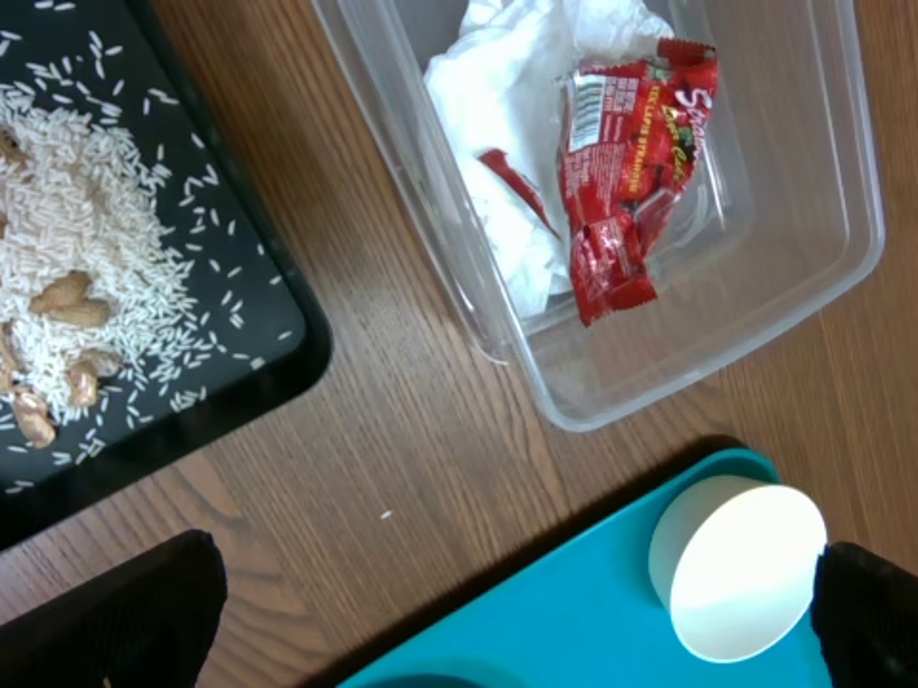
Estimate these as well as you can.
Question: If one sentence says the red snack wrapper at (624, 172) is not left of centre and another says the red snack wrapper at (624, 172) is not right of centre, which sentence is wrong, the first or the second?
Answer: The second

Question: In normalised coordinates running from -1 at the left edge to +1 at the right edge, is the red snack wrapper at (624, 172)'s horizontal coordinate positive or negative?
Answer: Positive

